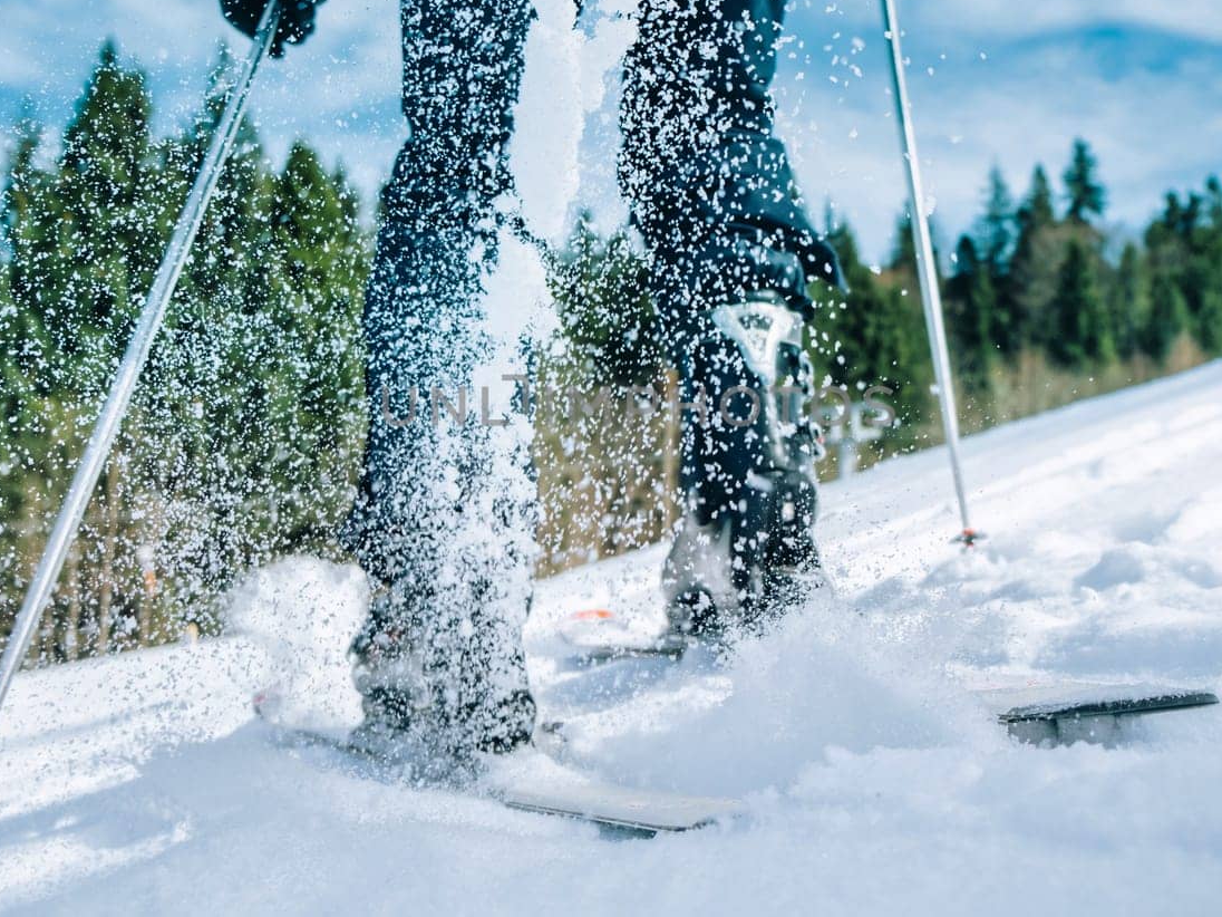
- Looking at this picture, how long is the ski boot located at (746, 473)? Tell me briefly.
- Roughly 0.43 m.
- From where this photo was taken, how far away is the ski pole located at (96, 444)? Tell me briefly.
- Maybe 1.30 m.
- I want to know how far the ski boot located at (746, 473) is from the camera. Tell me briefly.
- About 1.56 m from the camera.
